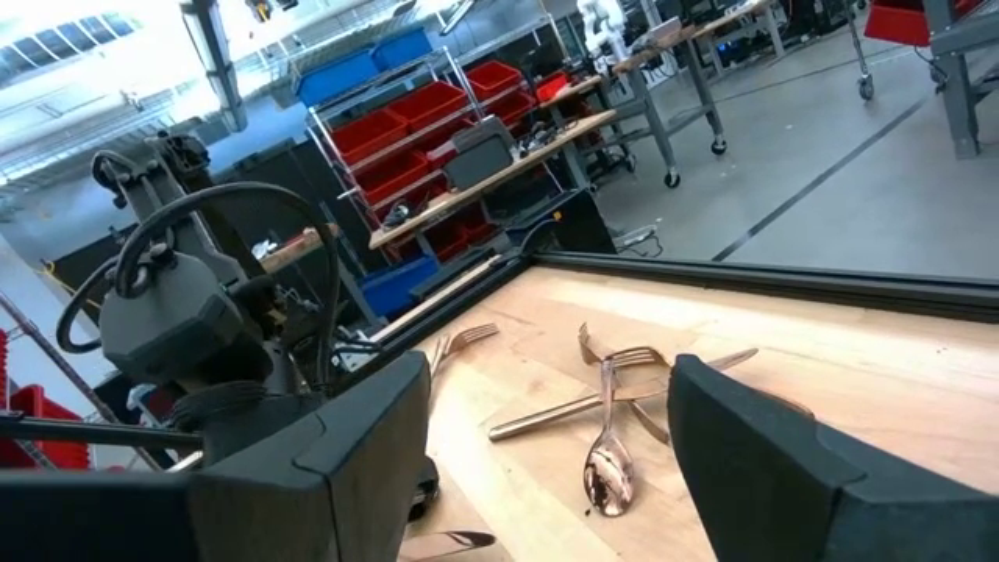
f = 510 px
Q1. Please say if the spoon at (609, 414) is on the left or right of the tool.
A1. The spoon at (609, 414)? right.

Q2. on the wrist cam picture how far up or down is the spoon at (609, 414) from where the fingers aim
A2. Offset is 6.8 inches down.

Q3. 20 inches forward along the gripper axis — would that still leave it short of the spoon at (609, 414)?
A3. no

